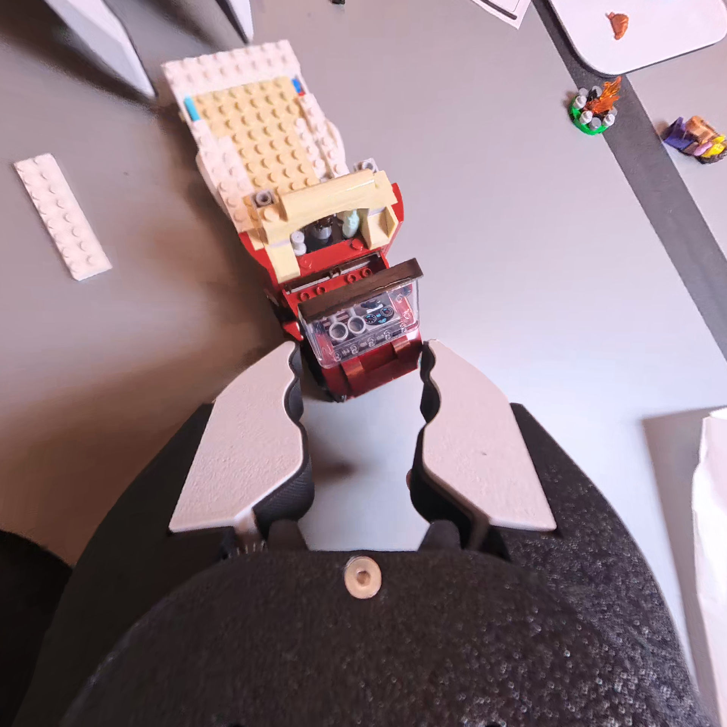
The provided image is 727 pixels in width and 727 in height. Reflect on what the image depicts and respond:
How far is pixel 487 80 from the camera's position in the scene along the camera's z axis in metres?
0.208

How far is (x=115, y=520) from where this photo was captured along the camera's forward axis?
2.43 inches

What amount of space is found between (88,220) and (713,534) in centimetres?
38.3

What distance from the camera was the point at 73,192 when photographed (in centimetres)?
15.5

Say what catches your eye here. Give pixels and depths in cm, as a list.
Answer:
- tan studded bed (255, 125): 15.3 cm
- purple build (696, 139): 22.0 cm
- tan arch (334, 197): 10.9 cm

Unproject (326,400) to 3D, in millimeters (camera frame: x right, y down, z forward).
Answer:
(-20, 20, 164)

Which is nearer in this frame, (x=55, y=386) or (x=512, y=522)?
(x=512, y=522)

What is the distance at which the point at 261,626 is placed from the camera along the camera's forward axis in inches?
1.74

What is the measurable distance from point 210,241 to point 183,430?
12.2 cm

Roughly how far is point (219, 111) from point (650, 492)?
0.326 m

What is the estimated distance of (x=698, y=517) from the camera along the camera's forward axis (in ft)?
0.584

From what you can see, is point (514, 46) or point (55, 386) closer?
point (55, 386)

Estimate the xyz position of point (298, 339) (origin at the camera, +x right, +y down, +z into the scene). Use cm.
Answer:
(-2.9, -1.1, 13.8)

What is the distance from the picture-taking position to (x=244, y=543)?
0.210ft

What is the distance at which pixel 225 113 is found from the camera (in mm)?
150

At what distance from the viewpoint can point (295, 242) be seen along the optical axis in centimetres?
12.8

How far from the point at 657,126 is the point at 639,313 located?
15.0 centimetres

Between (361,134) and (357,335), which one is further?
(361,134)
